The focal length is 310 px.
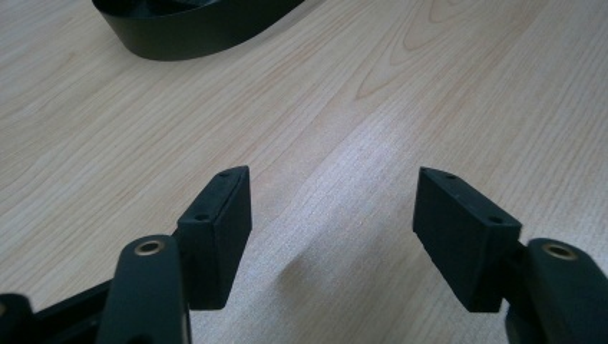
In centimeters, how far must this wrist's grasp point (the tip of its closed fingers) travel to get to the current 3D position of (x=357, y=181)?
2.8

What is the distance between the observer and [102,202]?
0.155 m

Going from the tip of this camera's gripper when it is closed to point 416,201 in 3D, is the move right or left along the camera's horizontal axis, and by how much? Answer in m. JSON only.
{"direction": "right", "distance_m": 0.026}

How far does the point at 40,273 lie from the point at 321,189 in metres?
0.131

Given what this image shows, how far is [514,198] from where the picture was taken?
0.120 meters

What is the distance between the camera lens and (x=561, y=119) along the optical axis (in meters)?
0.136

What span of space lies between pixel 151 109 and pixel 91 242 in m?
0.085

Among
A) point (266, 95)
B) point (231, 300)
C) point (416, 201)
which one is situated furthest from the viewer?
point (266, 95)

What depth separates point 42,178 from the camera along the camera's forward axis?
0.173 metres

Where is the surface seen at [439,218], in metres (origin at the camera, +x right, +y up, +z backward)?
(0.037, -0.013, -0.085)

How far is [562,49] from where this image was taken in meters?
0.158

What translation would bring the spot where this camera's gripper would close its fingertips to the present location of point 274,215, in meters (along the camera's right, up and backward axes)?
(-0.022, -0.011, -0.022)

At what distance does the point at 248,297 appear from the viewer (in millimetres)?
117

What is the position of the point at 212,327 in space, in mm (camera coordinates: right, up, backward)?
(-33, -57, -113)

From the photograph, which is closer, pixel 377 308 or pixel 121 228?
pixel 377 308

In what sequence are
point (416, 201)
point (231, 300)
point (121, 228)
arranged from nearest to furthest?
point (416, 201) → point (231, 300) → point (121, 228)

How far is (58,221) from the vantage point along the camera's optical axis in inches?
6.04

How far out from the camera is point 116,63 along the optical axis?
22.5 cm

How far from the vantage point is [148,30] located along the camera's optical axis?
19.6 cm

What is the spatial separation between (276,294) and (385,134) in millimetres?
87

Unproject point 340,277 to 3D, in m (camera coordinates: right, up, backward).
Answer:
(0.013, -0.039, -0.116)

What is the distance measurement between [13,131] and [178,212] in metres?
0.150

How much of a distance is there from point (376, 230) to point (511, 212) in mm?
51

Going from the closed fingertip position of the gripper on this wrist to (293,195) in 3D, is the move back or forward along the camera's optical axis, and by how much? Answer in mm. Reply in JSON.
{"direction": "forward", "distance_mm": 25}

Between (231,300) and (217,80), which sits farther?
(217,80)

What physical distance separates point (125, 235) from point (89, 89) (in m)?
0.130
